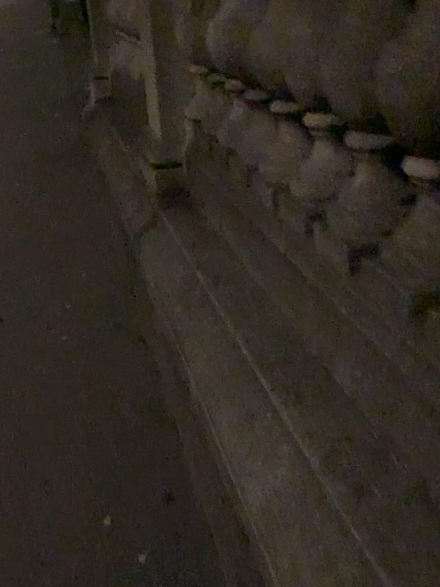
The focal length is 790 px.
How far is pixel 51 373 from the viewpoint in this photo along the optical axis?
2.75m

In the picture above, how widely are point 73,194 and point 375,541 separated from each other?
3863 millimetres

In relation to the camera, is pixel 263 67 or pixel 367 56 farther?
pixel 263 67

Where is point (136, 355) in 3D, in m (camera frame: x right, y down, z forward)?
(-0.30, 0.22, 2.83)

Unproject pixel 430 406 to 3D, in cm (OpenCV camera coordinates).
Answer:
(29, 16, 109)

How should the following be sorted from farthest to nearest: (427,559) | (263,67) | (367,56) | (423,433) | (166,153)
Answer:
(166,153) → (263,67) → (367,56) → (423,433) → (427,559)

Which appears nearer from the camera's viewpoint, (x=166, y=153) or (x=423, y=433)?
(x=423, y=433)

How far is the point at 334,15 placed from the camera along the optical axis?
4.93ft

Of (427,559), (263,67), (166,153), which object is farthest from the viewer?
(166,153)

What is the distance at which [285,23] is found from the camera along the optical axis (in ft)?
5.88

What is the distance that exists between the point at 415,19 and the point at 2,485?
163 centimetres

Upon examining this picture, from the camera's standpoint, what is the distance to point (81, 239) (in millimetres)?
3966

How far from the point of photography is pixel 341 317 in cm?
145

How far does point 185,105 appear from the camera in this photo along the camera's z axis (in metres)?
2.76

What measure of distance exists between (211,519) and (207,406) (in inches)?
11.7

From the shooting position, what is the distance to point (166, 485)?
213cm

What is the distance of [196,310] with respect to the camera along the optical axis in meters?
2.10

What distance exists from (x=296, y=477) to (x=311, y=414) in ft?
0.47

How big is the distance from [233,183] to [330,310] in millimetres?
896

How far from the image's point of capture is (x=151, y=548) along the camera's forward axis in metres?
1.91

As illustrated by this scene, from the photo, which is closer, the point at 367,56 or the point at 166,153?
the point at 367,56

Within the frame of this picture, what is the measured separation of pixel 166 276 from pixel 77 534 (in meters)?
0.85

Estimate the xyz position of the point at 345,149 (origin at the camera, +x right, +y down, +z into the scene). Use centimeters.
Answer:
(25, -28, 160)
